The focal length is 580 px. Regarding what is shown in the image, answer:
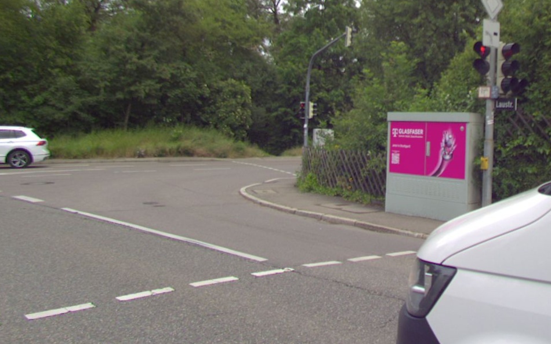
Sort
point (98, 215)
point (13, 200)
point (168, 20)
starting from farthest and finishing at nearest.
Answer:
point (168, 20) > point (13, 200) > point (98, 215)

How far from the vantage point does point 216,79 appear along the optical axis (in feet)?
116

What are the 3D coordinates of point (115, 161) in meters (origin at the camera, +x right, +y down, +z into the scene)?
(-7.58, -0.53, 29.40)

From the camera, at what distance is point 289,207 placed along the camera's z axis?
40.3ft

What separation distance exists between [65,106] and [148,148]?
19.1 ft

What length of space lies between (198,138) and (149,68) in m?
4.55

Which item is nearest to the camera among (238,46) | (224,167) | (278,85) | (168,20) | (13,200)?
(13,200)

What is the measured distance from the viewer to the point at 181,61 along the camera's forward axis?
35609 mm

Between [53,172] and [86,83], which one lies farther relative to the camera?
[86,83]

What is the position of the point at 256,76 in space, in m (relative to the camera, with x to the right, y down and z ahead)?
(-1.28, -6.05, 37.72)

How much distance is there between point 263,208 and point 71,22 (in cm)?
2541

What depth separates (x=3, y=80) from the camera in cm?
3207

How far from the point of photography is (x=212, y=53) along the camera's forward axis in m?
37.7

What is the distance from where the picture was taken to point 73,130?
111 ft

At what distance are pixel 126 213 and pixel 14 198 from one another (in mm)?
4308

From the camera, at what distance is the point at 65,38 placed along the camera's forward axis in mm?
34895

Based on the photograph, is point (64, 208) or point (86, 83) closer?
point (64, 208)

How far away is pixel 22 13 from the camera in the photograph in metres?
33.1

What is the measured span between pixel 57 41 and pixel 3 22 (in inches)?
142

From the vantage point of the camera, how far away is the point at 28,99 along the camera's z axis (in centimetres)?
3337

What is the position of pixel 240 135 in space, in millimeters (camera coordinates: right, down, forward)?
(-2046, -2151, 35002)

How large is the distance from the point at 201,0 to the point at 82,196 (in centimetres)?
2628
